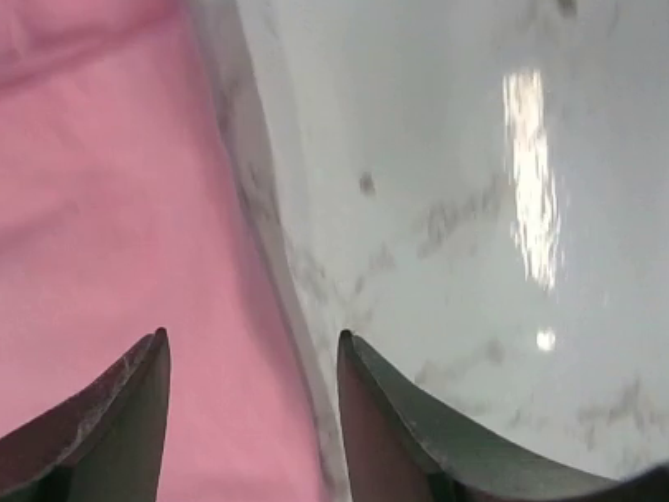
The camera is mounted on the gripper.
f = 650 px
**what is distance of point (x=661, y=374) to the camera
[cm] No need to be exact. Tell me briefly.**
From the viewpoint of this photo, point (x=661, y=374) is 23 centimetres away.

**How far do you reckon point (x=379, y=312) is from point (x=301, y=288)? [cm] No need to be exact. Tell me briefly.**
distance from point (x=379, y=312) to point (x=301, y=288) is roughly 3 centimetres

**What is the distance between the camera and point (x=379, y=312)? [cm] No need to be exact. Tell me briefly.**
From the lens, point (x=379, y=312) is about 24 centimetres away.

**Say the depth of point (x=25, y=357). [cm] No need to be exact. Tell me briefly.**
Along the camera's viewing axis, point (x=25, y=357) is 26 centimetres out.

